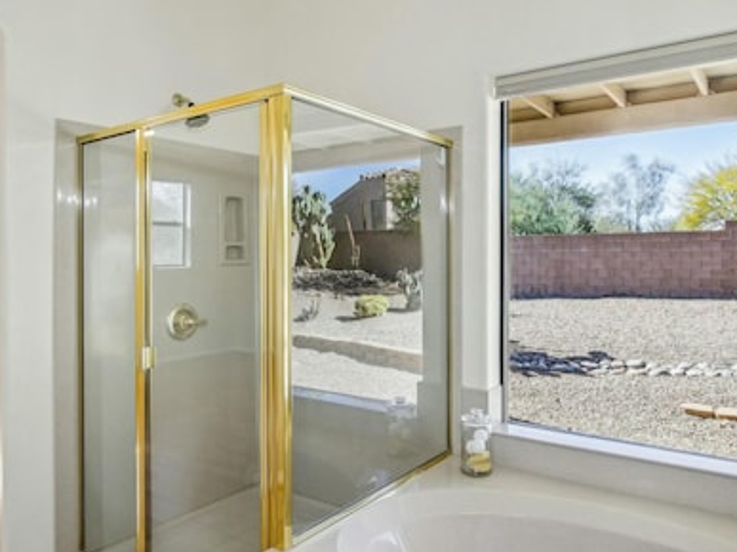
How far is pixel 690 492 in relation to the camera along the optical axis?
1822mm

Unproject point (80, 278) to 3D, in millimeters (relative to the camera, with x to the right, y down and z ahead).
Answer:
(-1109, 9, 2247)

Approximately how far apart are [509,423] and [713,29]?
157 centimetres

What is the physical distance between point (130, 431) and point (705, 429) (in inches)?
82.0

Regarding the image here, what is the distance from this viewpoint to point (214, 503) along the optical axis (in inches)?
88.3

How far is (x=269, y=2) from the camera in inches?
114

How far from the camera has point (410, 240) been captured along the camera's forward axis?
7.41 ft

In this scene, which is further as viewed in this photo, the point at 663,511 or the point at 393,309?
the point at 393,309

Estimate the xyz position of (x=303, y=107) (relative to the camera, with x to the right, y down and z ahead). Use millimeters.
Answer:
(-198, -521, 1765)

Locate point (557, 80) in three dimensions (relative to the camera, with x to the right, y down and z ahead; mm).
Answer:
(694, -718, 2075)

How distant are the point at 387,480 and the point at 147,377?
3.18 ft

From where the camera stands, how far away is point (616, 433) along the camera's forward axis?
213 centimetres

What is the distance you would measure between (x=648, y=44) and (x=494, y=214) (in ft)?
2.59

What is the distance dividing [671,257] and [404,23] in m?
1.42

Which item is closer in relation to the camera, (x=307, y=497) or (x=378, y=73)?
(x=307, y=497)

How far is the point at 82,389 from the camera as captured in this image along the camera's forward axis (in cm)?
227

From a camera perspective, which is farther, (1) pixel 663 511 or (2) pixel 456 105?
(2) pixel 456 105

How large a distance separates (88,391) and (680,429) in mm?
2206

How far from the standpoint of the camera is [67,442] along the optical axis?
2.22m

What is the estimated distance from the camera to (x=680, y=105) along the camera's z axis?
1.98 m

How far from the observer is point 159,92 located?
247 centimetres
